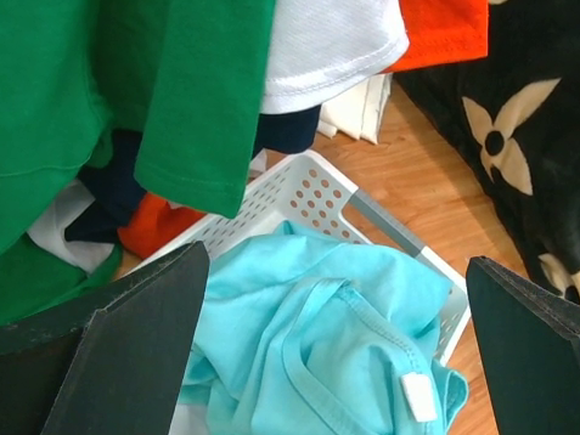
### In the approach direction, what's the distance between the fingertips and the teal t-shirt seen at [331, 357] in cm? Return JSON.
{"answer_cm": 4.0}

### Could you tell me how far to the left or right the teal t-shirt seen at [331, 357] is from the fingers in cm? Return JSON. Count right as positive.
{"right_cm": -0.5}

